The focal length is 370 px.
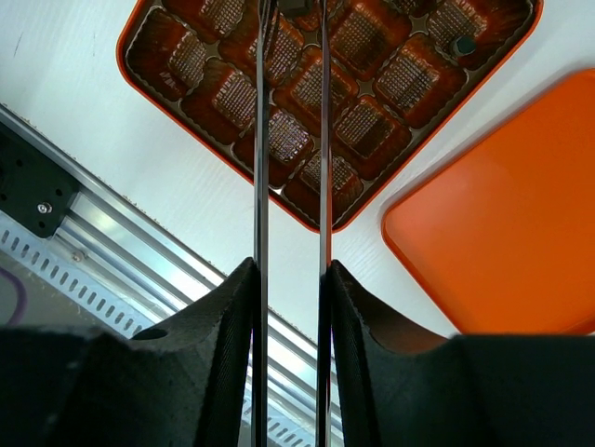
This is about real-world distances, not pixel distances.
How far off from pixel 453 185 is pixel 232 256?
0.629ft

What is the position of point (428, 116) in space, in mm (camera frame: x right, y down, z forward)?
(80, -65, 224)

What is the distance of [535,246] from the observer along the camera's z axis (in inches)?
11.07

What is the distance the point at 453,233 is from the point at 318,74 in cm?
15.8

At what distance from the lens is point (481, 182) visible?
0.27 metres

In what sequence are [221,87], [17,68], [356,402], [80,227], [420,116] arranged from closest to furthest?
[356,402] → [420,116] → [221,87] → [17,68] → [80,227]

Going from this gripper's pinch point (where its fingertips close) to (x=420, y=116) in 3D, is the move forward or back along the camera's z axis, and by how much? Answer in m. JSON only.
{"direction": "forward", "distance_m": 0.088}

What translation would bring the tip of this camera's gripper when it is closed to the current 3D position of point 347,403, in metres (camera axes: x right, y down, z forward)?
(0.014, 0.025, -0.063)

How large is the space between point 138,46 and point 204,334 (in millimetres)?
217

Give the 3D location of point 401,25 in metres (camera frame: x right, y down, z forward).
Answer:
(0.067, -0.129, 0.236)

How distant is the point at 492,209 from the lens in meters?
0.28

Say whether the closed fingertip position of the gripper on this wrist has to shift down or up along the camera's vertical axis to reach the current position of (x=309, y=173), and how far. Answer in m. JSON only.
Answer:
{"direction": "up", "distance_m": 0.054}

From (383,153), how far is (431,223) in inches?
2.90

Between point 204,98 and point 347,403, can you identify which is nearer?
point 347,403

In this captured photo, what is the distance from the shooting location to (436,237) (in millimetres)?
289

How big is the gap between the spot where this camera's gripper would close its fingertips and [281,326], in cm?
21.2

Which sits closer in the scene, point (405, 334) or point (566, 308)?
point (405, 334)

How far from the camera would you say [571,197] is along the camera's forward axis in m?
0.26

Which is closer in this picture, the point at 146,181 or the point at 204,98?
the point at 204,98

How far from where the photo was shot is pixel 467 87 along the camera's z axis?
20.4 centimetres

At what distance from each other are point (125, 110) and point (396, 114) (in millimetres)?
210

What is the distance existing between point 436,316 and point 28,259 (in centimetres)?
39.1

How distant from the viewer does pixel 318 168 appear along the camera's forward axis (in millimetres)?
265

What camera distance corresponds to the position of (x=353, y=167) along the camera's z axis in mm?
258

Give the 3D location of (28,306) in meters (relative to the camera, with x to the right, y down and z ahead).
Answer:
(-0.284, 0.088, 0.378)

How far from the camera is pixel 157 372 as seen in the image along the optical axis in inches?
1.84

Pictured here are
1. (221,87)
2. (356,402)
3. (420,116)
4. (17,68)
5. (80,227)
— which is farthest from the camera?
(80,227)
